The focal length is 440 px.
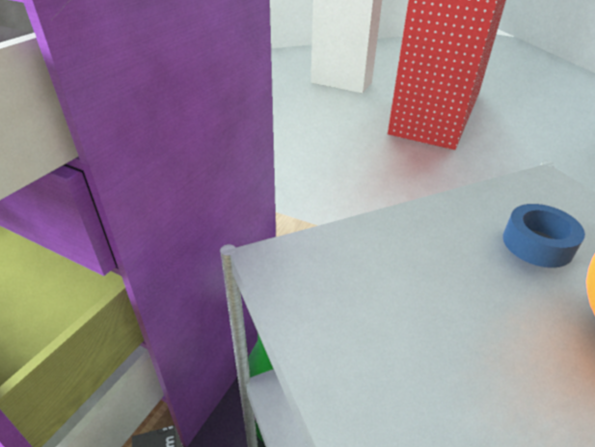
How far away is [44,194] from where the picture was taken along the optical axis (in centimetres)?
31.4

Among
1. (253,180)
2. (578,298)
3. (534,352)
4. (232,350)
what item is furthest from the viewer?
(232,350)

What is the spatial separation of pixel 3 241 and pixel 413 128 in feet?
7.521

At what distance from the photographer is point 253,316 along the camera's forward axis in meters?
0.280

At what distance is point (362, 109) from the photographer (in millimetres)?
2856

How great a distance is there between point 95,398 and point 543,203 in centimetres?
48.6

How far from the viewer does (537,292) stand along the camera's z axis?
11.08 inches

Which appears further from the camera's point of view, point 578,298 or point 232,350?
point 232,350

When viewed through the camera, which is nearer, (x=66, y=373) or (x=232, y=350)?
(x=66, y=373)

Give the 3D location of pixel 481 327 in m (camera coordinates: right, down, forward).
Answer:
(0.110, 0.062, 0.259)

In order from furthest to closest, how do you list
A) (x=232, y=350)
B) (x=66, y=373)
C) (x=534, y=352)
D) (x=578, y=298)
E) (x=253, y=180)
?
(x=232, y=350)
(x=253, y=180)
(x=66, y=373)
(x=578, y=298)
(x=534, y=352)

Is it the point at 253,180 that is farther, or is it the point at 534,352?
the point at 253,180

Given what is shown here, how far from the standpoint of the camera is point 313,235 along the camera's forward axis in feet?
1.057

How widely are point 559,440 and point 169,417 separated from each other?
43.0 cm

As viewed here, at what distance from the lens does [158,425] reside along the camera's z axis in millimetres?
498

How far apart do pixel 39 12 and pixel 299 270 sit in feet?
0.674

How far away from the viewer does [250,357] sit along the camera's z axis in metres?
0.480

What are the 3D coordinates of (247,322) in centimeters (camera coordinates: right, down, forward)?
(-6.8, 13.5, 59.8)

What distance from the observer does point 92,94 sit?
0.271m

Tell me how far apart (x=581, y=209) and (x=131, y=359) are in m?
0.487

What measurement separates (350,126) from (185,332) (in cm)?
235.9

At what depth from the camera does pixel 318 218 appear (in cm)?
198.5

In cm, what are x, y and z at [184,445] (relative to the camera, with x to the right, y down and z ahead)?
(-14.1, 27.7, 54.9)
